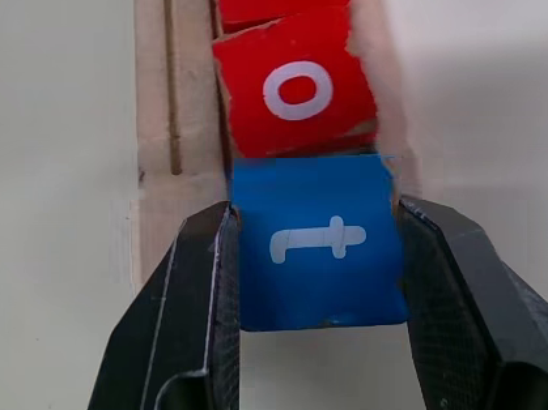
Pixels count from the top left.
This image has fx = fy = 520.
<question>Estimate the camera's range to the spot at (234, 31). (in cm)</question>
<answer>Looks like 12.0 cm.</answer>
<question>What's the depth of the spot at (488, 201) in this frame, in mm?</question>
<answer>Somewhere near 122 mm.</answer>
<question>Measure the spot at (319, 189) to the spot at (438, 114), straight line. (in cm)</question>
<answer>~4.9 cm</answer>
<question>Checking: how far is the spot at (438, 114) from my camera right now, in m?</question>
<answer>I'd estimate 0.128 m.</answer>
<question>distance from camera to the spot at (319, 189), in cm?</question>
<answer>Approximately 9.7 cm.</answer>
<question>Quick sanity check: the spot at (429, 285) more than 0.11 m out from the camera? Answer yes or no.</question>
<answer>no</answer>
